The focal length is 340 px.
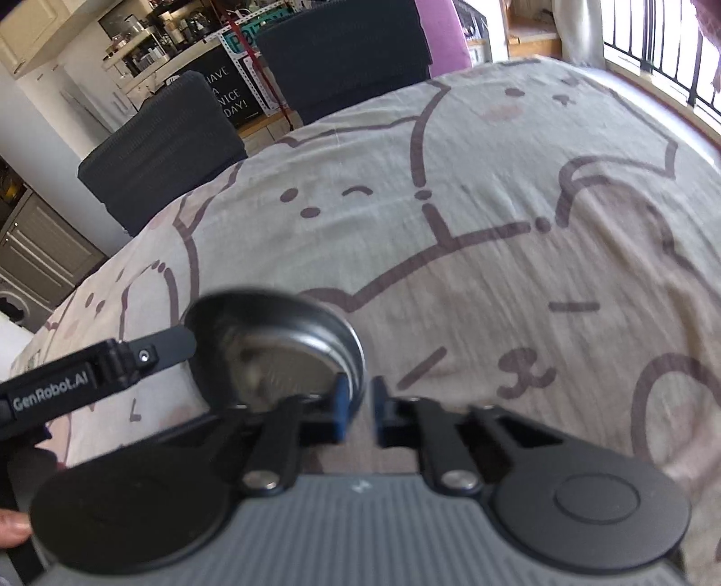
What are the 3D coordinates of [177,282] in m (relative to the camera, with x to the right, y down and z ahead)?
(-0.185, -0.024, 0.303)

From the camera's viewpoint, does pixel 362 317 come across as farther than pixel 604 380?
Yes

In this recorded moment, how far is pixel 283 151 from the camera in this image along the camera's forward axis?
35.4cm

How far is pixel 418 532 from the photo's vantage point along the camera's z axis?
44 millimetres

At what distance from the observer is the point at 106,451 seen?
0.762ft

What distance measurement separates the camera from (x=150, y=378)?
25.3cm

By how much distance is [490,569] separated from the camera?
0.034 m

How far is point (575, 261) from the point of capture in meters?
0.185

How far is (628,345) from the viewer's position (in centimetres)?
14.9

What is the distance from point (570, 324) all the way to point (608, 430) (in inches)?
2.63

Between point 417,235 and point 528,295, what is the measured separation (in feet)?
0.295

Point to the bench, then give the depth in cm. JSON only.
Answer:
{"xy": [518, 189], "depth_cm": 22.6}

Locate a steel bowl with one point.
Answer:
(280, 356)

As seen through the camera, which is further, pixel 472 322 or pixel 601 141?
pixel 601 141

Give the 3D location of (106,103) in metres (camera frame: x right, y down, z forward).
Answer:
(-1.685, -1.341, 1.420)

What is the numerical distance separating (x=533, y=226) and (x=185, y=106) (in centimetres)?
73.2

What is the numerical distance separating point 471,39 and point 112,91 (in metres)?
2.296

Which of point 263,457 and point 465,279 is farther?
point 465,279

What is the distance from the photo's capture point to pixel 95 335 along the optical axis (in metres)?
0.321
